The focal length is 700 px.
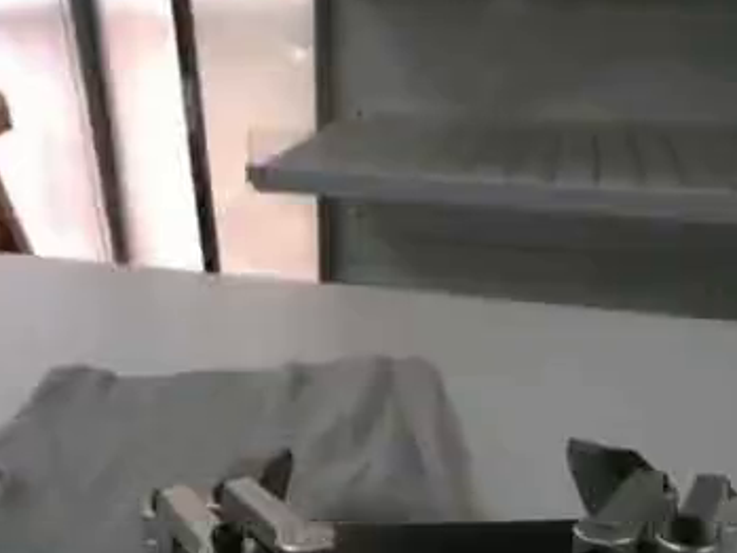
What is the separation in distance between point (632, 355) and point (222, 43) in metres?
1.458

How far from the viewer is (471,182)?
90.3 centimetres

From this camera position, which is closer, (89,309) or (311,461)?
(311,461)

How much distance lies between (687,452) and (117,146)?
1.759 m

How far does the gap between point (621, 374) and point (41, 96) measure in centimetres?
186.4

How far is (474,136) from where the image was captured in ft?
3.680

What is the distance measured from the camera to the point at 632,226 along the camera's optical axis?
3.947 feet

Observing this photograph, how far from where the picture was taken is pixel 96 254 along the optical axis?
1.959 meters

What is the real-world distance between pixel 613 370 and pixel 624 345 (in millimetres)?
28

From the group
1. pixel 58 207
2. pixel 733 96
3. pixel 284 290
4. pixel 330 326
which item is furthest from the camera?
pixel 58 207

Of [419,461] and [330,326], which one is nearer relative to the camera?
[419,461]

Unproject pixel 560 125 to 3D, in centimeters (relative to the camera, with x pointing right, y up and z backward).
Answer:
(32.8, 25.6, -118.5)

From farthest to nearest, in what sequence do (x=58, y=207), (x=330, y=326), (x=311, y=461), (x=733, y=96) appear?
(x=58, y=207), (x=733, y=96), (x=330, y=326), (x=311, y=461)

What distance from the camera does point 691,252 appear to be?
3.897 ft

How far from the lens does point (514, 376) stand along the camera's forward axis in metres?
0.320

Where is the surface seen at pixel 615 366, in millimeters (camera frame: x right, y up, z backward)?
(119, -43, -326)

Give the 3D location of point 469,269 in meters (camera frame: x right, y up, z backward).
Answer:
(0.195, 0.013, -1.328)

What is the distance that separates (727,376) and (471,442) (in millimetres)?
135

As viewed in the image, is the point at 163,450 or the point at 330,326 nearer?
the point at 163,450

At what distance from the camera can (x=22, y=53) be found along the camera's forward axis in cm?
182.0

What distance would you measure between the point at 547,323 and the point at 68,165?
70.16 inches

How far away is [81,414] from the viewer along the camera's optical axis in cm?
30.1

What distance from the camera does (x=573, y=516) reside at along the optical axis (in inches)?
9.01
